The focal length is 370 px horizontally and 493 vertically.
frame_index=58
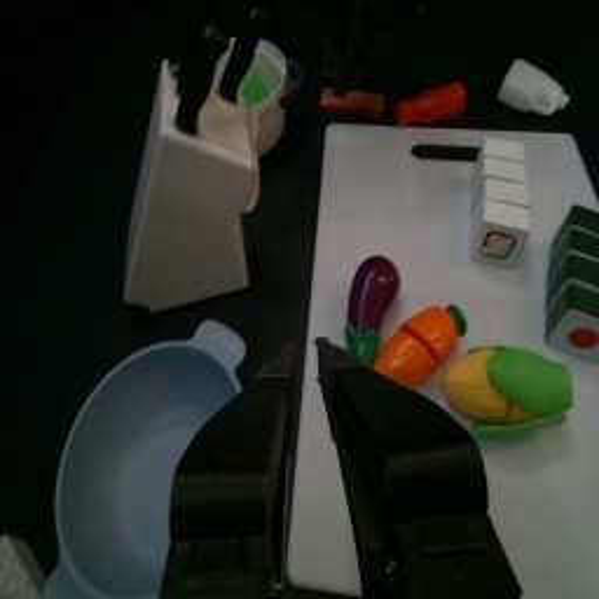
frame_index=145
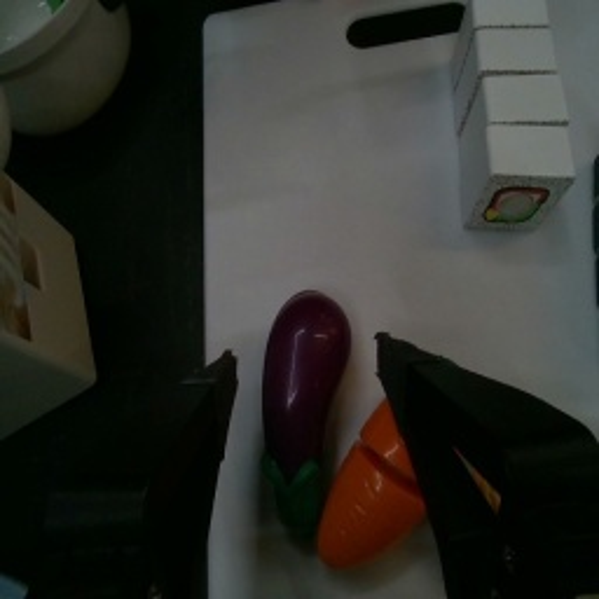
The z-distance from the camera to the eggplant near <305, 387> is 0.159 meters.
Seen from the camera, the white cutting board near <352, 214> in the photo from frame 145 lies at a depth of 0.206 meters.
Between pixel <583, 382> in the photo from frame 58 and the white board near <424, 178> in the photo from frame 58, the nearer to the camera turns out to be pixel <583, 382> in the photo from frame 58.
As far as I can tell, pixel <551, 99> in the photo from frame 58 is 0.387 meters from the camera.
